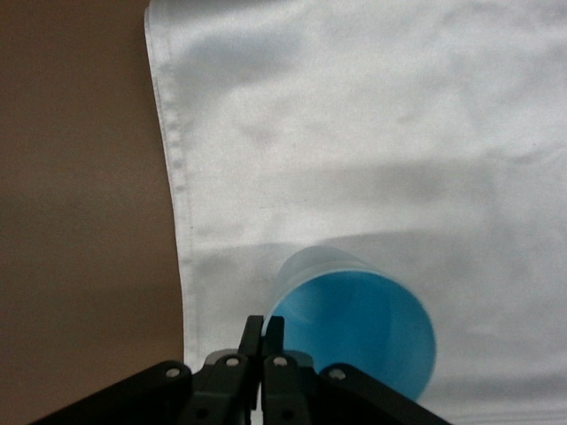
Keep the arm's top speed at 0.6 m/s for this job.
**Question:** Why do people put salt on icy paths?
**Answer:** To melt the ice

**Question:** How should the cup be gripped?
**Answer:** Gently, by its rim

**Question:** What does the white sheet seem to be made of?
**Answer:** Fabric

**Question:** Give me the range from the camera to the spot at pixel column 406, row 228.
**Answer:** The range from the camera to the spot at pixel column 406, row 228 is 9.8 inches.

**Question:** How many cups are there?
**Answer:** There is one cup.

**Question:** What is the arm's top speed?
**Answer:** 0.6 m/s

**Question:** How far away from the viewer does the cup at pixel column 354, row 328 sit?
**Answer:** The cup at pixel column 354, row 328 sits 8.3 inches from the camera.

